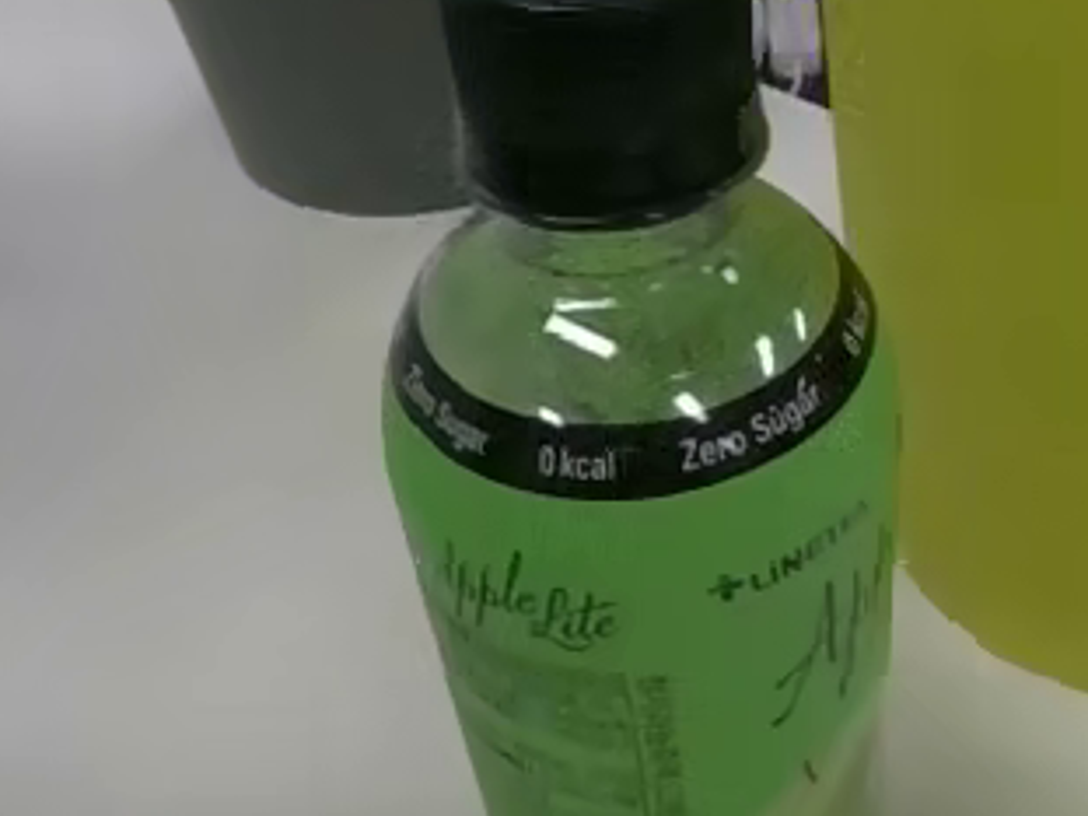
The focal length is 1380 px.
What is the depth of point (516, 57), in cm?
12.5
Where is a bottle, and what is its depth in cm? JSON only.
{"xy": [641, 464], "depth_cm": 14.1}
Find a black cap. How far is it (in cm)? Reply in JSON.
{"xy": [571, 57], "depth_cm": 12.3}
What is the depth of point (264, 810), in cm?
30.4
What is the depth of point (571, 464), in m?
0.141
